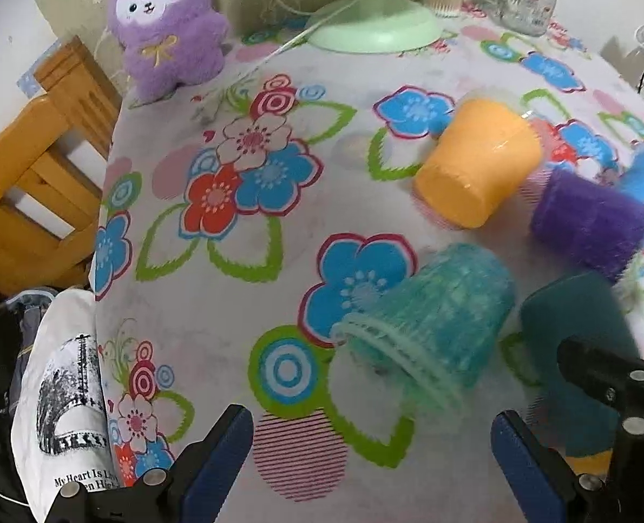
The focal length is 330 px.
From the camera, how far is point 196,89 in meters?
0.349

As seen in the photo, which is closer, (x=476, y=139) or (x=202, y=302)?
(x=476, y=139)

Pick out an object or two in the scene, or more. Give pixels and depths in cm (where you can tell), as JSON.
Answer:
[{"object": "flowered tablecloth", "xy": [280, 293], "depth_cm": 21.6}, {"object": "wooden chair", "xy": [25, 169]}, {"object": "teal-green clear cup", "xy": [423, 328]}, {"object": "purple plush toy", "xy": [168, 16]}]

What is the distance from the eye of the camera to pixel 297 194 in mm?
248

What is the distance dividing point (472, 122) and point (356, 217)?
4.02 inches

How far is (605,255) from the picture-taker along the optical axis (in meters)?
0.146

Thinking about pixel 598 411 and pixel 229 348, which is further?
pixel 229 348

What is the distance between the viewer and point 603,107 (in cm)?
25.9

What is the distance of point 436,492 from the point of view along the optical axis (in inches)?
5.82

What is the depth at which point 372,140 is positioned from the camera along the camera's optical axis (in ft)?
0.856

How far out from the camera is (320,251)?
0.224 meters

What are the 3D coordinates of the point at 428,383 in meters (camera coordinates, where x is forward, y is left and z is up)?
(0.116, -0.041, -0.047)

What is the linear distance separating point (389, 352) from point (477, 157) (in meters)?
0.128

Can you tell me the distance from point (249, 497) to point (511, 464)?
16.0 cm

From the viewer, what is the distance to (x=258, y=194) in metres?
0.255

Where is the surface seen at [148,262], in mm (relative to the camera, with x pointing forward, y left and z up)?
(248, 144, 4)

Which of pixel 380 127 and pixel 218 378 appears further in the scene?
pixel 380 127

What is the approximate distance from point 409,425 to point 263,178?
0.689 feet
